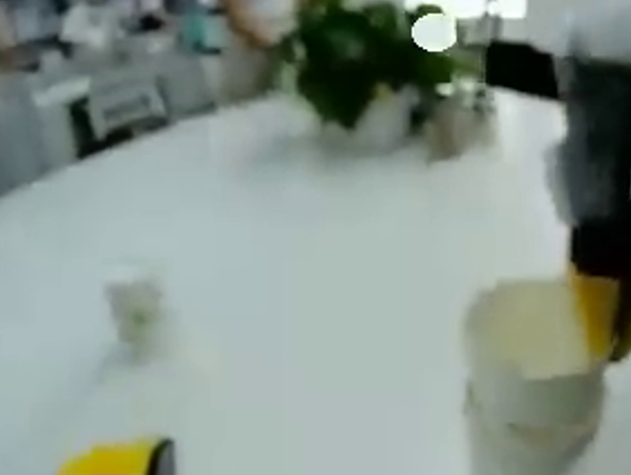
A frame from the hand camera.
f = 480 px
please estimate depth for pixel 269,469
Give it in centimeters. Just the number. 30.3
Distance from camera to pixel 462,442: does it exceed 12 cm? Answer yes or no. yes
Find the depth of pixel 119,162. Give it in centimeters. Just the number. 100.6
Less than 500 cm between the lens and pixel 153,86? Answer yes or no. yes
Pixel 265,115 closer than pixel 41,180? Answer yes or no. no
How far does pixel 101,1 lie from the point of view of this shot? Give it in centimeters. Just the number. 425.9
